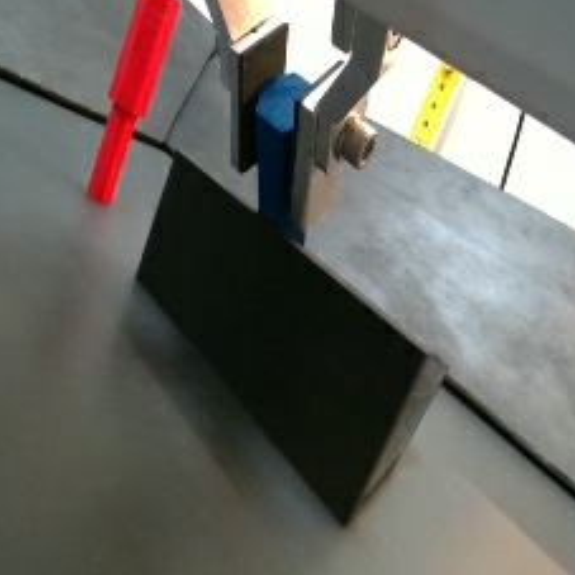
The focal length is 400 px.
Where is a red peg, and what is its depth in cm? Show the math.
Location: (155, 8)
Opposite edges: (113, 86), (151, 98)
Apparent size = sqrt((151 - 113)**2 + (98 - 86)**2) = 40 px
True size ~ 2.2 cm
Depth = focal length * true size / apparent size = 400 * 2.2 / 40 = 22.0 cm
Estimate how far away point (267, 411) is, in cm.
14.2
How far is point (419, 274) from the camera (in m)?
0.373
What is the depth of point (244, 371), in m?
0.148
